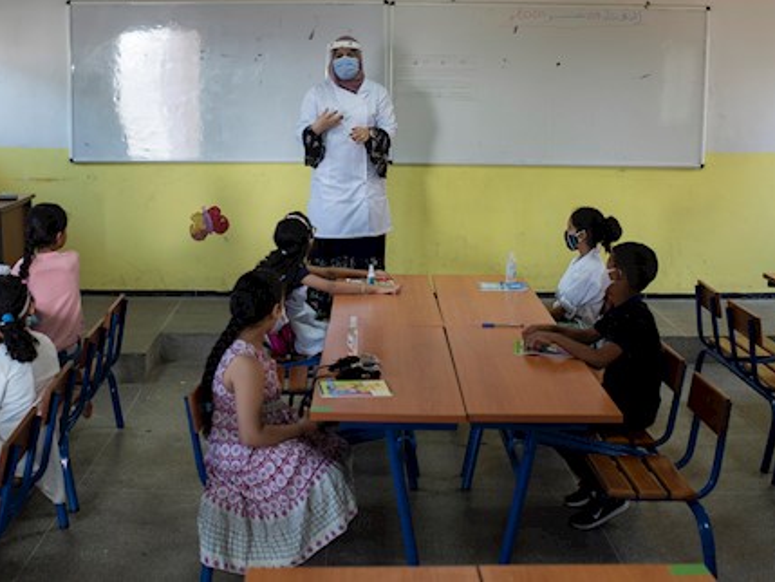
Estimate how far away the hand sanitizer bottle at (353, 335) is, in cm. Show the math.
Opposite edges: (353, 315), (352, 355)
Physical span ≈ 16.0 cm
Apparent span = sqrt((353 - 352)^2 + (355 - 315)^2) = 40 px
Focal length ≈ 880 px
Depth = focal length * physical span / apparent span = 880 * 16.0 / 40 = 352.0 cm
